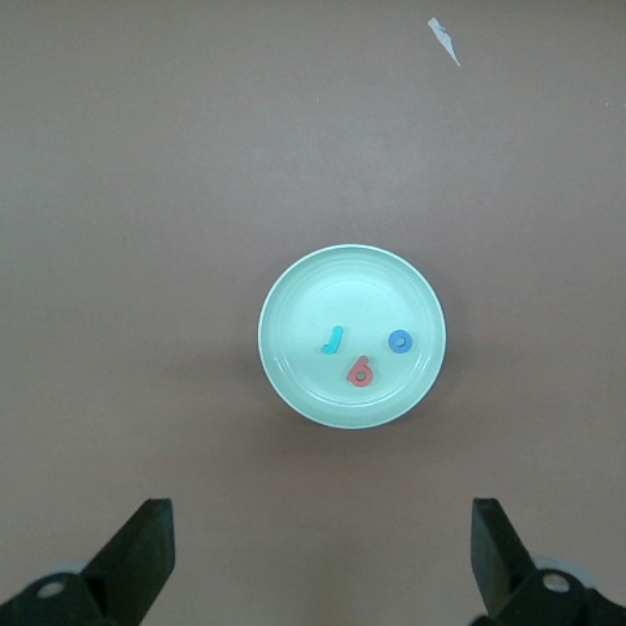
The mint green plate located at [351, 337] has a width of 20 centimeters.
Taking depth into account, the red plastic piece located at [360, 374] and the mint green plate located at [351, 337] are 4 centimeters apart.
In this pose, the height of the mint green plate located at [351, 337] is 2 centimeters.
